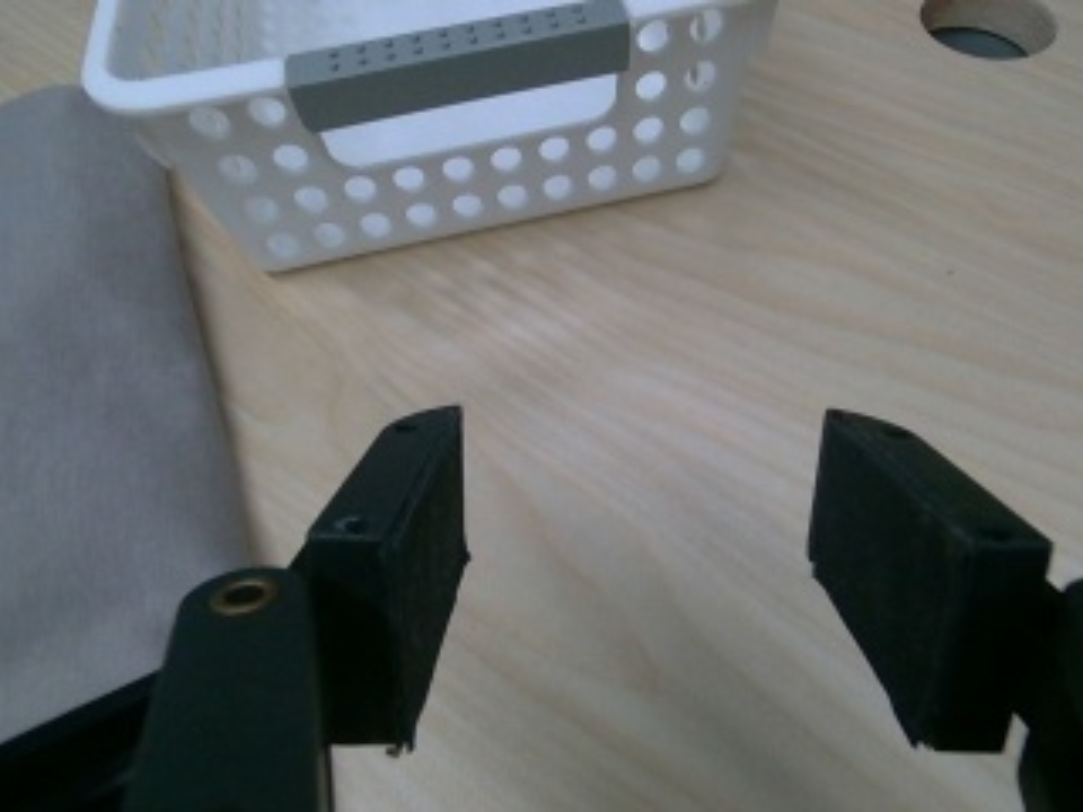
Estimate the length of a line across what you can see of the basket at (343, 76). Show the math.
True span ≈ 15.5 cm
Edges: (143, 135), (725, 135)
Span in pixels = 725 - 143 = 582 px
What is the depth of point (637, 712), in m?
0.162
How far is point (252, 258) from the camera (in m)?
0.221
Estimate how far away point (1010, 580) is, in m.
0.068
